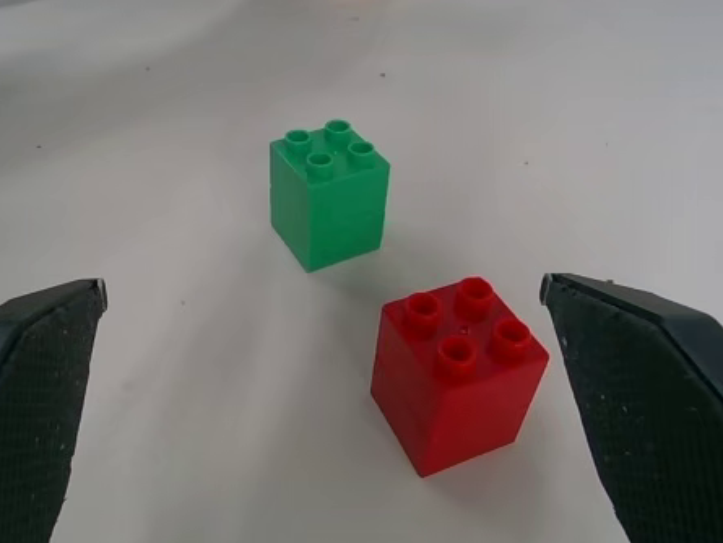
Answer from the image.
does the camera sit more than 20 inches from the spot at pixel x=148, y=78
Nope
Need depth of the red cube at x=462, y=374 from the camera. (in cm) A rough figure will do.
15 centimeters
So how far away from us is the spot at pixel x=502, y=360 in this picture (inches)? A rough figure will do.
6 inches
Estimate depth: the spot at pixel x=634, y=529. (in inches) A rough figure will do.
3 inches
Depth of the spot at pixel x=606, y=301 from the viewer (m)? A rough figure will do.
0.09 meters
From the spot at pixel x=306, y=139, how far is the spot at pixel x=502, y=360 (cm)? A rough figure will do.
11 centimeters
